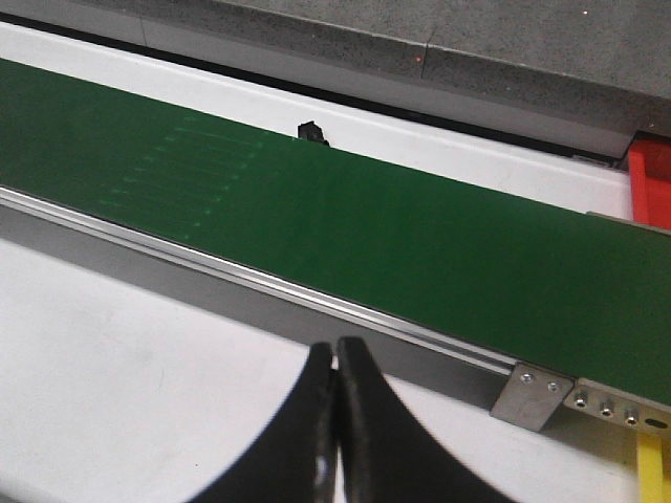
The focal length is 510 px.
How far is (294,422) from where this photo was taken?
0.261 feet

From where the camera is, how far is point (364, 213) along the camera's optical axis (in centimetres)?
38.8

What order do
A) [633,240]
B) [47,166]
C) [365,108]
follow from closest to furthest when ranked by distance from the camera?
[633,240], [47,166], [365,108]

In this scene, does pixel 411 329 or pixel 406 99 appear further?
pixel 406 99

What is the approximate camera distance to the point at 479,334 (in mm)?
318

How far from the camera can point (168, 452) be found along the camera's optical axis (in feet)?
1.09

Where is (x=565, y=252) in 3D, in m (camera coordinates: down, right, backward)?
(0.009, 0.166, -0.370)

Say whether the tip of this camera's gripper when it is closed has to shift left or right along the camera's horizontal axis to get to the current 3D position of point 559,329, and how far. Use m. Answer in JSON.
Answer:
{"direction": "right", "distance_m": 0.138}

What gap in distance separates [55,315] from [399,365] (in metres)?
0.26

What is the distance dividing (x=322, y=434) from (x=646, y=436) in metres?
0.32

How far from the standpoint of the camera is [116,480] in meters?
0.32

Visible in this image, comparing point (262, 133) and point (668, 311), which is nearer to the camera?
point (668, 311)

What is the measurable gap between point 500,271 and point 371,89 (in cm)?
31.2

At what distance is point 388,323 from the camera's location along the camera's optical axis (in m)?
0.33

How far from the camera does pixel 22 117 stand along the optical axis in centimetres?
45.6

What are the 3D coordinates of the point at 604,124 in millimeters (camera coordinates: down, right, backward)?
(-114, 268, -513)

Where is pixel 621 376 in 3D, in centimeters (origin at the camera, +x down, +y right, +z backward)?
(8.0, 16.8, -30.3)

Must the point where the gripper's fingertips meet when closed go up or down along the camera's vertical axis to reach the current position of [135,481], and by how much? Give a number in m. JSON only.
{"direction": "down", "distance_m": 0.116}

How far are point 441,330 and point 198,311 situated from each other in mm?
192

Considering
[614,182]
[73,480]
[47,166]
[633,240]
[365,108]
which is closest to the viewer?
[73,480]

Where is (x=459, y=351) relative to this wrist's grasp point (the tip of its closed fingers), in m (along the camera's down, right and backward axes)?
(0.038, 0.077, -0.208)

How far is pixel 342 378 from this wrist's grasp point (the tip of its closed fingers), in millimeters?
24

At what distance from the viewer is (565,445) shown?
0.35 metres

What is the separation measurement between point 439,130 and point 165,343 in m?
0.37

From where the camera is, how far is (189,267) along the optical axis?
36.7cm

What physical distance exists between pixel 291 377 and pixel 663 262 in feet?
0.90
